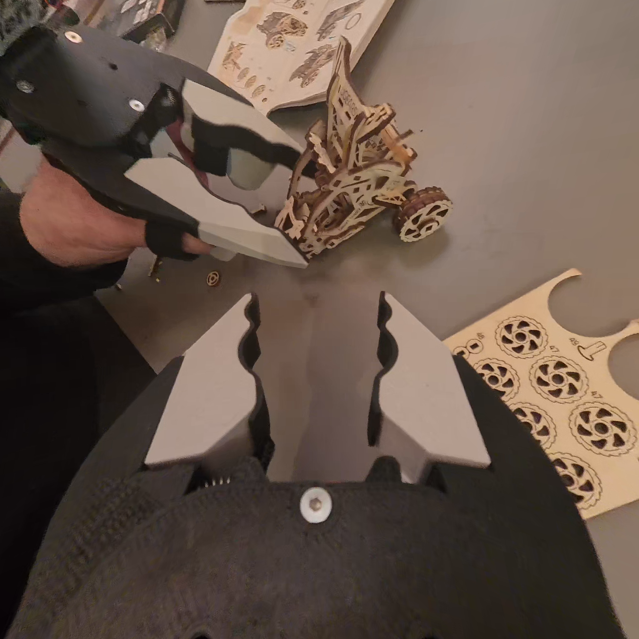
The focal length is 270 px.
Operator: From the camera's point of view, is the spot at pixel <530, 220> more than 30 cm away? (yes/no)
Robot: no
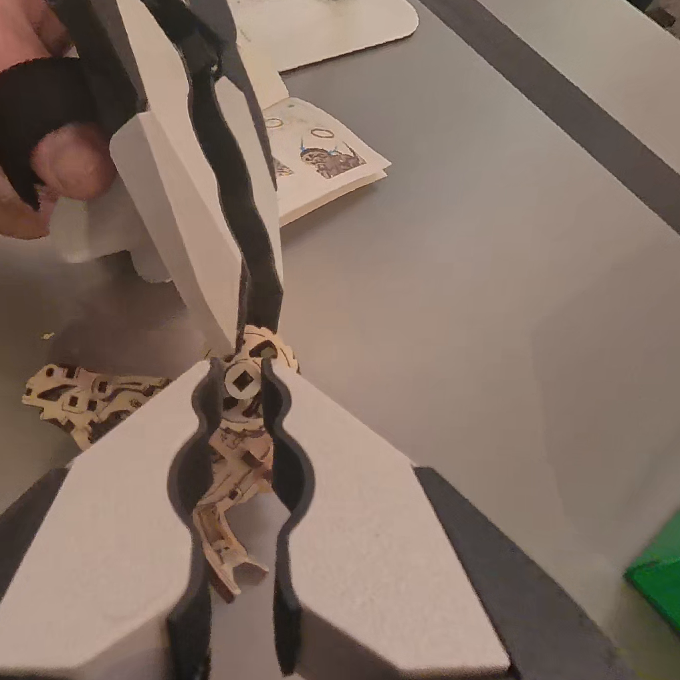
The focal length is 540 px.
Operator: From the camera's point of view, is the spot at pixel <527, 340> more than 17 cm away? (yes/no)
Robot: yes
